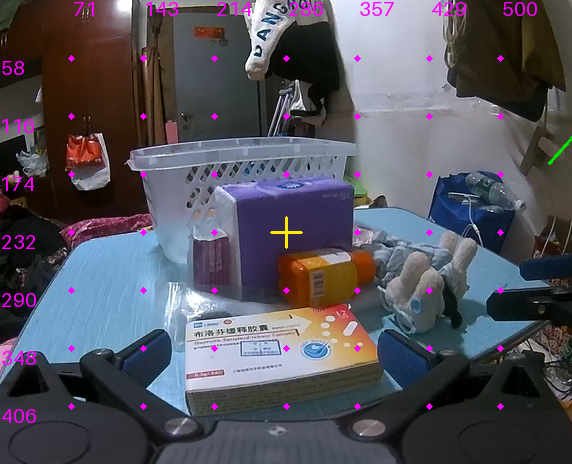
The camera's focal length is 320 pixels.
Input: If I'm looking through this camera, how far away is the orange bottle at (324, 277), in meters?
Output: 0.243 m.
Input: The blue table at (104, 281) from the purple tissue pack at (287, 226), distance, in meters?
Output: 0.218 m.
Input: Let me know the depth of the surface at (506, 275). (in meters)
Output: 0.334 m.
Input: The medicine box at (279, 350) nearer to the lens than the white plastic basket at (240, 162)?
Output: Yes.
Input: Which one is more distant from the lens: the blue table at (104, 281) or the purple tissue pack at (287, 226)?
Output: The blue table.
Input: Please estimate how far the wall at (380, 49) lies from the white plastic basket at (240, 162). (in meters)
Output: 1.122 m.
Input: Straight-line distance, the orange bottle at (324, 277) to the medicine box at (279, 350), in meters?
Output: 0.074 m.
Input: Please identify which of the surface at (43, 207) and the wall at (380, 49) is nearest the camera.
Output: The wall at (380, 49).
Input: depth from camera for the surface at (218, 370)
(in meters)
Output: 0.171 m.
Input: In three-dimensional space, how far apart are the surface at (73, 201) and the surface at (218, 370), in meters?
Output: 2.540 m.
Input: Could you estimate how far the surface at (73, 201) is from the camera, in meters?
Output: 2.098 m.
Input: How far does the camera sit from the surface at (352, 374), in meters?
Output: 0.177 m.
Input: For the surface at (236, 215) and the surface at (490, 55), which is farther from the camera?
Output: The surface at (490, 55).
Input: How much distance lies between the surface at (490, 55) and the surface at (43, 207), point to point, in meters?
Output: 2.811 m.
